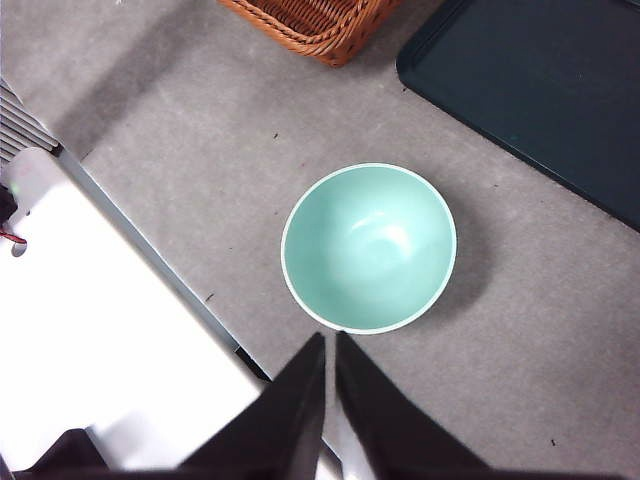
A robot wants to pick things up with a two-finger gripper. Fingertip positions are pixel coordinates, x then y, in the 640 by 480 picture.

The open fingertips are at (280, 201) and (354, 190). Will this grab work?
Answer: No

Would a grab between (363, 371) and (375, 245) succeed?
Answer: Yes

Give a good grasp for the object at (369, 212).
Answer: [[386, 243], [453, 201]]

